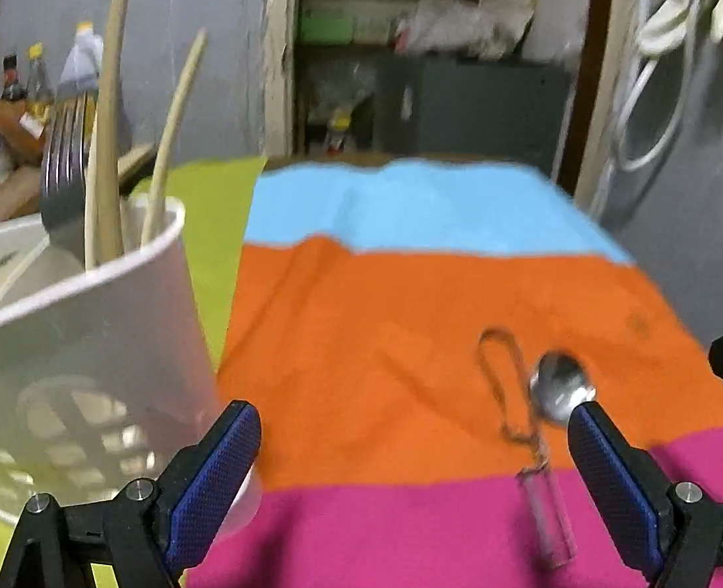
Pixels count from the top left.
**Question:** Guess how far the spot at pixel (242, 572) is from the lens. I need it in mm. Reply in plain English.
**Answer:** 134 millimeters from the camera.

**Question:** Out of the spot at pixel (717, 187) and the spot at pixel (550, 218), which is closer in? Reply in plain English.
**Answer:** The spot at pixel (550, 218) is nearer.

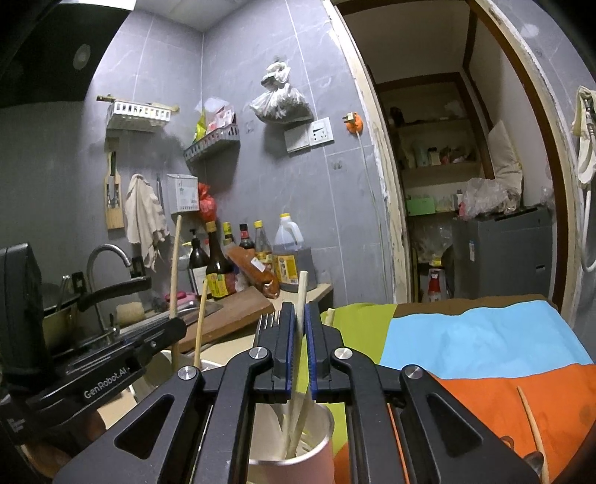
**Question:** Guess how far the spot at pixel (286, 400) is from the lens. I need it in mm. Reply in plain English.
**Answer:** 68 millimeters from the camera.

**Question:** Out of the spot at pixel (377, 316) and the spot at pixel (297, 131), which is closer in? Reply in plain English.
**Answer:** The spot at pixel (377, 316) is nearer.

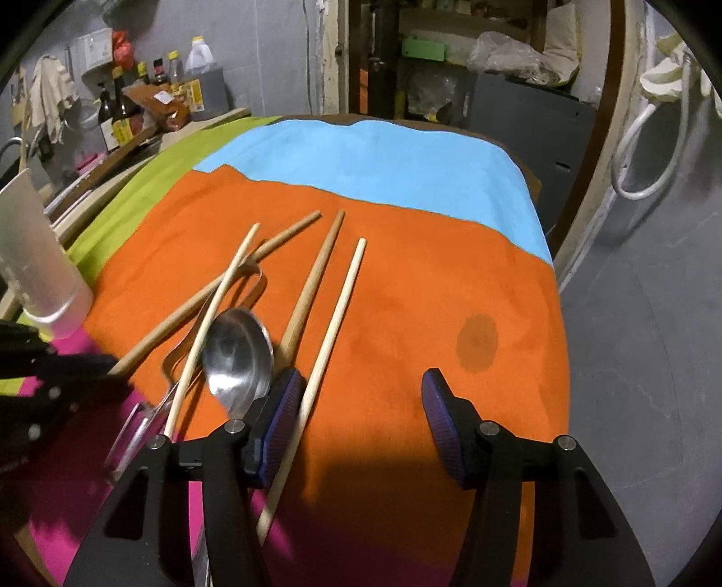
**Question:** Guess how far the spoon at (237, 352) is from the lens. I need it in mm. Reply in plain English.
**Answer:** 103 millimeters from the camera.

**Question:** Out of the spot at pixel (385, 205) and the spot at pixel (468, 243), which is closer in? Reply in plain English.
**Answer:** The spot at pixel (468, 243) is nearer.

